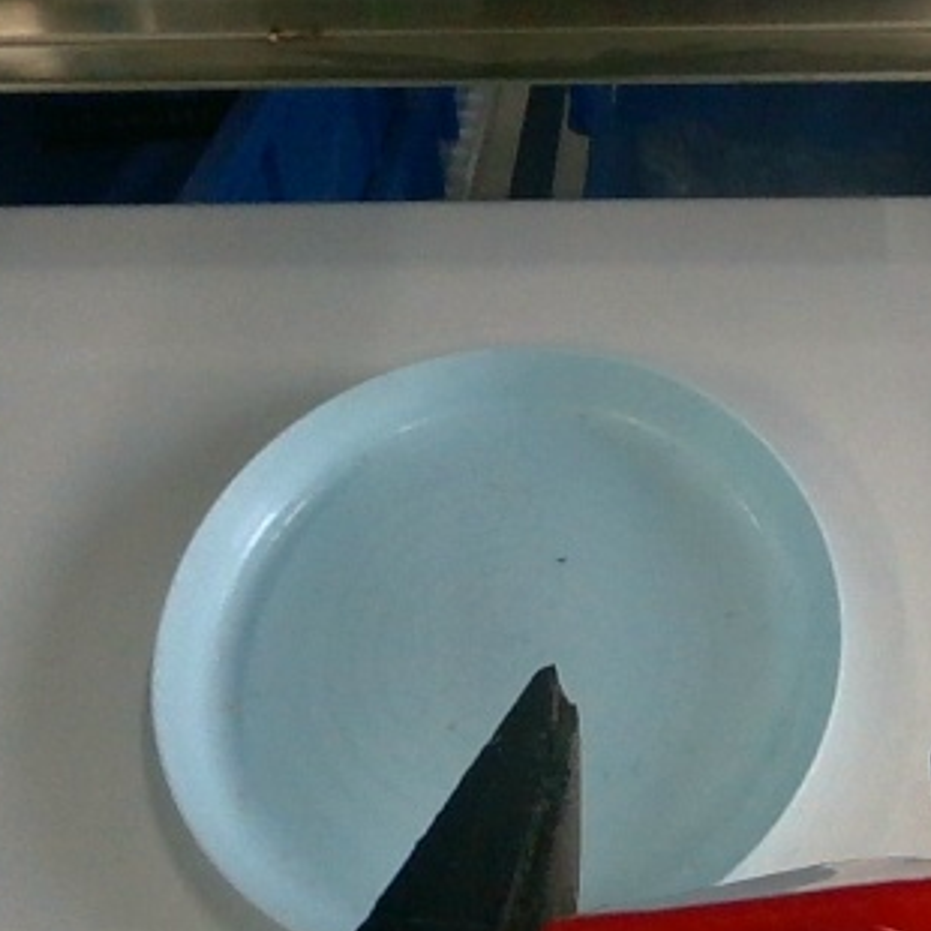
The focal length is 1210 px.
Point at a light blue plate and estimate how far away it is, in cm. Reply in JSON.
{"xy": [497, 515], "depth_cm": 36.2}
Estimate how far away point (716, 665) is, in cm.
33.1
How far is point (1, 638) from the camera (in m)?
0.345
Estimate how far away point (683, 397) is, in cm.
37.1
